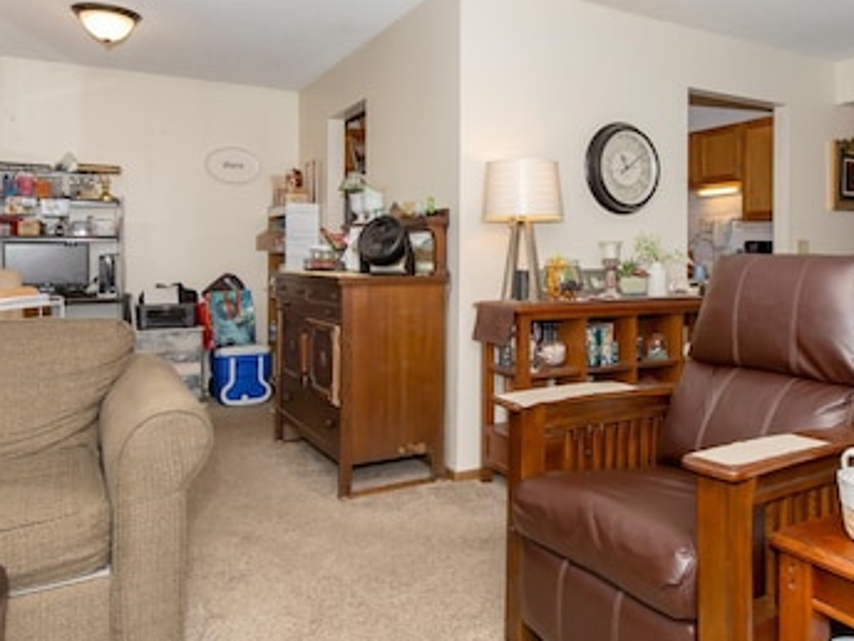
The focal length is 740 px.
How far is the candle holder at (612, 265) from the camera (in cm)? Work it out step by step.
Edges: (611, 240), (608, 296)
True size ≈ 29.5 cm
Apparent size = √((611 - 608)² + (296 - 240)²) = 56 px
Depth = focal length × true size / apparent size = 740 × 29.5 / 56 = 389.8 cm
